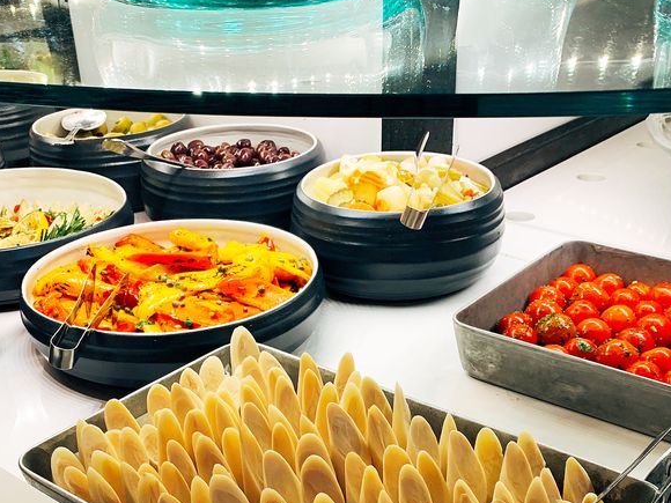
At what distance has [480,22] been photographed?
0.48m

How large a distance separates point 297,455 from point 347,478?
0.17 ft

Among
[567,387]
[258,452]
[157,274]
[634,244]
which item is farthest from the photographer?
[634,244]

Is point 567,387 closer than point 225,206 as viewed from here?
Yes

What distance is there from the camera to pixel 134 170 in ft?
5.60

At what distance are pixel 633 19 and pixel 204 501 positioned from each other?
57 cm

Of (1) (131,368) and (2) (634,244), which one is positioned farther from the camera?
(2) (634,244)

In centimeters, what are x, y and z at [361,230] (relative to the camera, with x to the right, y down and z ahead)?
(4, -3, 131)

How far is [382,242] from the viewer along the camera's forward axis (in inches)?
51.4

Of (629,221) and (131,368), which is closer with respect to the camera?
(131,368)

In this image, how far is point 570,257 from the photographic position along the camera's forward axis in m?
1.34

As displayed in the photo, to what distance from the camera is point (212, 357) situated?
1.08m

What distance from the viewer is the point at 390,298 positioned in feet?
4.44

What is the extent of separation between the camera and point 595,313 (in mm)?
1199

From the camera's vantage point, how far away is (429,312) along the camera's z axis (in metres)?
1.36

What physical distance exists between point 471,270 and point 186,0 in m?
0.90

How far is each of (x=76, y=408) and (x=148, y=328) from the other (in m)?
0.13

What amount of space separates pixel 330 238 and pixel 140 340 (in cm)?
35

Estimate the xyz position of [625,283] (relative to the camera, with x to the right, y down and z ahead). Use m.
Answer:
(0.41, 0.05, 1.31)

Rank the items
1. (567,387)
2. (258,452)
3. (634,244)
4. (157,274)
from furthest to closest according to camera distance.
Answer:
(634,244) > (157,274) > (567,387) > (258,452)

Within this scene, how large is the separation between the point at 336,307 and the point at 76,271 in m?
0.38

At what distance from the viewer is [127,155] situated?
5.56ft

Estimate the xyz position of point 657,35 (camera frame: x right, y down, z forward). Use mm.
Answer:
(154, -103, 444)
